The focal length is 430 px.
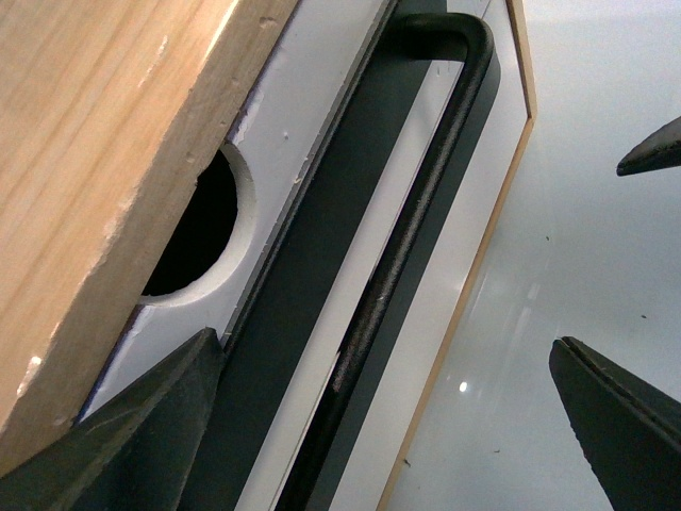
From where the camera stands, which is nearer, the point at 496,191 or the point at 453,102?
the point at 453,102

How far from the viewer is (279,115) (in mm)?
101

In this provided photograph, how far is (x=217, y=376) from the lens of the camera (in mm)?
101

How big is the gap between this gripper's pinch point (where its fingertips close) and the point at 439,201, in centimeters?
3.9

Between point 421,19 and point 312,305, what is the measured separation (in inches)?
3.39

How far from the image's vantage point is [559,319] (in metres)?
0.24

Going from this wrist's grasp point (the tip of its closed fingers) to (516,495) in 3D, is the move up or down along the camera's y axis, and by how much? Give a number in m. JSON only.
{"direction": "down", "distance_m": 0.097}

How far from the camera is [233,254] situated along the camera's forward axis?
10.3cm

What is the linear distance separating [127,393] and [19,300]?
3.4cm

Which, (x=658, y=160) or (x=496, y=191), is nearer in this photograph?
(x=658, y=160)

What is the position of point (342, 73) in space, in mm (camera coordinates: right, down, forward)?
(1, -50, 113)

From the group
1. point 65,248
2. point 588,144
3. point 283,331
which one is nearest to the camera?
point 65,248

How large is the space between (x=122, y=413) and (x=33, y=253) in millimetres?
46

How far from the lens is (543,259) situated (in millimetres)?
252

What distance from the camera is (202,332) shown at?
3.82 inches

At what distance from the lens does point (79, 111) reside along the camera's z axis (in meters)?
0.11

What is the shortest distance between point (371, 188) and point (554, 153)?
0.20 meters

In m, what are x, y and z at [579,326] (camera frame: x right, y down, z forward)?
(0.131, 0.035, 0.230)

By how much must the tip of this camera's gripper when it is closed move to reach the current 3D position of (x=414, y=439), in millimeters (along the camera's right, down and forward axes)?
(35, 83, 147)

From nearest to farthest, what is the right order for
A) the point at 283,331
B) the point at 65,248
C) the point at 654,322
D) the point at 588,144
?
the point at 65,248
the point at 283,331
the point at 654,322
the point at 588,144

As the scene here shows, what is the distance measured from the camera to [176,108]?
0.08m

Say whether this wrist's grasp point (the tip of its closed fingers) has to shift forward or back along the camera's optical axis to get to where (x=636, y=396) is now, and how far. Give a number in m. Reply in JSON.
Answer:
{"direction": "back", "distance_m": 0.025}

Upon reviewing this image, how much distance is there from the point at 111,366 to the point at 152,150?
0.148 ft

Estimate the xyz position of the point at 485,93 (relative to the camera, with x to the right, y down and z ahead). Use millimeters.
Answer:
(37, -43, 107)

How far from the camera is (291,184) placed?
11.0 cm

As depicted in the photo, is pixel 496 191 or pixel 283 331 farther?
pixel 496 191

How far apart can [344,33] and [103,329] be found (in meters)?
0.09
